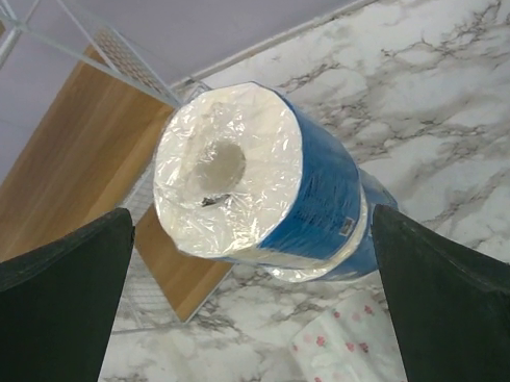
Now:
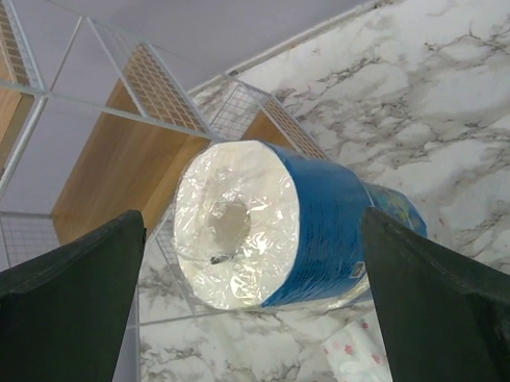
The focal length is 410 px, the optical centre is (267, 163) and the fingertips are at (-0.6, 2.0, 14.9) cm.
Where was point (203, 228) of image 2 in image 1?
[190, 175]
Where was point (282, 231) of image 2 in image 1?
[283, 163]
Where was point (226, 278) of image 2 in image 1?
[219, 220]
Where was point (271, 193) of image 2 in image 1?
[269, 129]
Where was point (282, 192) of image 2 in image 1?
[282, 126]
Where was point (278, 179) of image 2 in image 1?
[277, 115]
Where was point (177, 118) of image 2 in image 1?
[150, 87]
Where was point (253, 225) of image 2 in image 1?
[249, 164]
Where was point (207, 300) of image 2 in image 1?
[193, 251]
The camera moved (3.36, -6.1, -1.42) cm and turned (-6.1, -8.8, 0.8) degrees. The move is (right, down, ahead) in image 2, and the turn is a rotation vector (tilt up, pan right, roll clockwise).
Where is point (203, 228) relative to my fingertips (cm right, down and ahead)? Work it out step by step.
Match in image 1: (190, 175)
Lens distortion: small
Without the rotation = (190, 175) rotated by (6.1, 8.8, -0.8) degrees = (254, 132)
Disparity in y = 132 - 228 = -96 px
Pixels from centre = 132 - 163 = -31 px
Depth = (focal length * move down - pixels from centre * move ahead) / disparity = (410 * (-6.1) - (-31) * (-1.42)) / (-96) = (-2501 - 44.02) / (-96) = -2545.02 / (-96) = 26.5 cm
Right of the camera = (x - centre x) * depth / focal length = (203 - 267) * 26.5 / 410 = -4.1 cm
Down from the camera = (y - centre y) * depth / focal length = (228 - 163) * 26.5 / 410 = 4.2 cm
From the fingertips = (right, down, depth) - fingertips = (-4.1, 4.2, 26.5) - (-0.6, 2.0, 14.9) = (-3.5, 2.2, 11.6) cm
Between the fingers? no
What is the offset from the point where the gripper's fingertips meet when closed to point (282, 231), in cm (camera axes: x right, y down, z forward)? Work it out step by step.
Match in image 1: (283, 163)
Lens distortion: small
Without the rotation = (283, 163) rotated by (6.1, 8.8, -0.8) degrees = (347, 118)
Disparity in y = 118 - 231 = -113 px
Pixels from centre = 118 - 163 = -45 px
Depth = (focal length * move down - pixels from centre * move ahead) / disparity = (410 * (-6.1) - (-45) * (-1.42)) / (-113) = (-2501 - 63.9) / (-113) = -2564.9 / (-113) = 22.7 cm
Right of the camera = (x - centre x) * depth / focal length = (282 - 267) * 22.7 / 410 = 0.8 cm
Down from the camera = (y - centre y) * depth / focal length = (231 - 163) * 22.7 / 410 = 3.8 cm
From the fingertips = (right, down, depth) - fingertips = (0.8, 3.8, 22.7) - (-0.6, 2.0, 14.9) = (1.4, 1.8, 7.8) cm
Between the fingers? no
